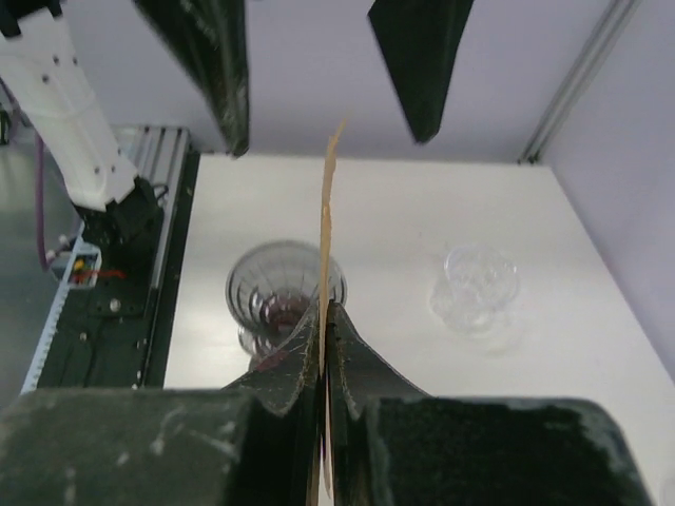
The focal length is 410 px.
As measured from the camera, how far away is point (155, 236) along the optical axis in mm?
621

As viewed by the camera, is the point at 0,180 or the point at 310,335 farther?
the point at 0,180

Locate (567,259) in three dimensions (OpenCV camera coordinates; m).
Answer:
(0.399, 0.006, 0.710)

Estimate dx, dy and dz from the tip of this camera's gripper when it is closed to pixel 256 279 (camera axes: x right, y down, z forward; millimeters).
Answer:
(-73, 2, 246)

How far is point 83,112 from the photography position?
40.5 cm

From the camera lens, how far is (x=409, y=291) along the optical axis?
631 mm

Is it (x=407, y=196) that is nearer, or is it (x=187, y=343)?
(x=187, y=343)

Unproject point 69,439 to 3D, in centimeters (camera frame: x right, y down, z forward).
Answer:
(-2.0, 1.4, 3.1)

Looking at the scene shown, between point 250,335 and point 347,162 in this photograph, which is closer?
point 250,335

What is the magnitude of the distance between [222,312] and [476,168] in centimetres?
57.0

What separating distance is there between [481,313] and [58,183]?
71.0cm

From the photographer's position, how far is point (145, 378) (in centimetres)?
50.7

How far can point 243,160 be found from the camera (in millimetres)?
763

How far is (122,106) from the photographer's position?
2.458 feet

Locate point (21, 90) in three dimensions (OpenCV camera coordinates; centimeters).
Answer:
(-28.9, -15.2, 37.4)

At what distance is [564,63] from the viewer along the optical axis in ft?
2.501

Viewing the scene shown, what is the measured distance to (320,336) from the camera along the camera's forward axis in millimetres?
111

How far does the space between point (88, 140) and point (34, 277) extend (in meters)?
0.265

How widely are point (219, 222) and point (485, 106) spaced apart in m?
0.565

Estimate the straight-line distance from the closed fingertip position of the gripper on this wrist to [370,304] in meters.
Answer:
0.465

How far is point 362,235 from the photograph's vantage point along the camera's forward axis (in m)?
0.686

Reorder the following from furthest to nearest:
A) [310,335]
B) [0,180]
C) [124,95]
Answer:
[124,95]
[0,180]
[310,335]

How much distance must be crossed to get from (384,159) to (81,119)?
0.612 metres

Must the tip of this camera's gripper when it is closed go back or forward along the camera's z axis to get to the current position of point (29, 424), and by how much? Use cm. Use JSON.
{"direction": "back", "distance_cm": 11.7}

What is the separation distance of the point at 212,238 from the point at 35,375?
0.286 metres

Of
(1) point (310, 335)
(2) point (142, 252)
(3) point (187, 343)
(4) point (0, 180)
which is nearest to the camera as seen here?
(1) point (310, 335)

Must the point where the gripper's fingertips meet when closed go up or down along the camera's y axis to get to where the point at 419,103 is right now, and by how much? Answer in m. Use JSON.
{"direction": "up", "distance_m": 0.091}
